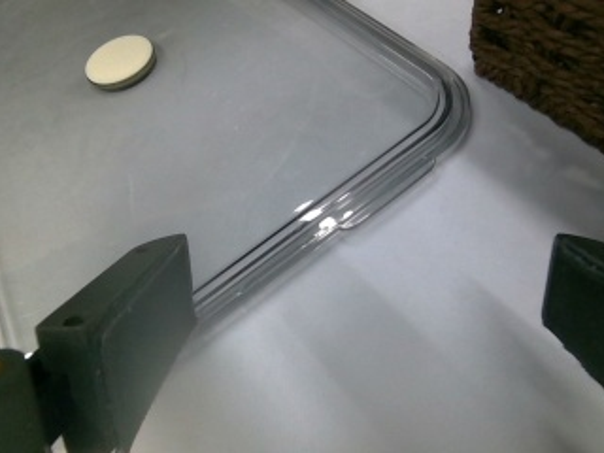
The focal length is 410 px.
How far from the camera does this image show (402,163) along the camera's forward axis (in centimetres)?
14.6

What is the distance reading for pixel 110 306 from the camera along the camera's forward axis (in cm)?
6.6

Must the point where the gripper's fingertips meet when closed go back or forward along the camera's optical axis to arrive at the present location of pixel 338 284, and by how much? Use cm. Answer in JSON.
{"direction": "forward", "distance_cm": 1.9}

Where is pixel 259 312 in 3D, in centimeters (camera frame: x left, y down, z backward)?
(1.3, 2.7, -13.2)

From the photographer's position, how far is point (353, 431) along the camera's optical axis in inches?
4.32

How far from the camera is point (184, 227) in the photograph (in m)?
0.156

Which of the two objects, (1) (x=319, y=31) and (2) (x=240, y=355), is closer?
(2) (x=240, y=355)

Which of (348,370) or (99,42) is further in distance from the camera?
(99,42)

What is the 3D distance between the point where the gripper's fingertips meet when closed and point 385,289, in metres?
0.022

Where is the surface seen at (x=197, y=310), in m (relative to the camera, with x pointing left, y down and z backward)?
(0.034, 0.028, -0.138)

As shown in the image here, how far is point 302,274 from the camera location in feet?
0.442

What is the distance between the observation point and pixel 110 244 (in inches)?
6.32

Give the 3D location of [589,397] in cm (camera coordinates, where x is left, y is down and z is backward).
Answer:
(-7.4, 4.4, -10.0)

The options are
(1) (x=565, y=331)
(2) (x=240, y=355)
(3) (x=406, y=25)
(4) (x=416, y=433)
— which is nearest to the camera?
(1) (x=565, y=331)

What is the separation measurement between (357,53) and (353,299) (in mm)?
113

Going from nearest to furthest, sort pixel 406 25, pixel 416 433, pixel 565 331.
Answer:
pixel 565 331 → pixel 416 433 → pixel 406 25

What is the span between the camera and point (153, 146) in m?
0.181

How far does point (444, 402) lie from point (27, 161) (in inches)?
7.93

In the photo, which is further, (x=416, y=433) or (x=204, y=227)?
(x=204, y=227)

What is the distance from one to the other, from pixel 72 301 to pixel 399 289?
0.290ft

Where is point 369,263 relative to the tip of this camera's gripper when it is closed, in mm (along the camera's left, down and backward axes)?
(-5, 6, -20)

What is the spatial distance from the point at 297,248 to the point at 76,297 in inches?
3.12

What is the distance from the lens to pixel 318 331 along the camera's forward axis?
125 millimetres

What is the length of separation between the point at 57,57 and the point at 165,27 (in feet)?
0.206

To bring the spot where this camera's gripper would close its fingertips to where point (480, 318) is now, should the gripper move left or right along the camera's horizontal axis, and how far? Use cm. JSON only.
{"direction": "right", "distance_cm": 3.5}

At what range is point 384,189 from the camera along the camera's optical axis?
142mm

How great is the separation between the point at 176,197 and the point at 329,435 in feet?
0.339
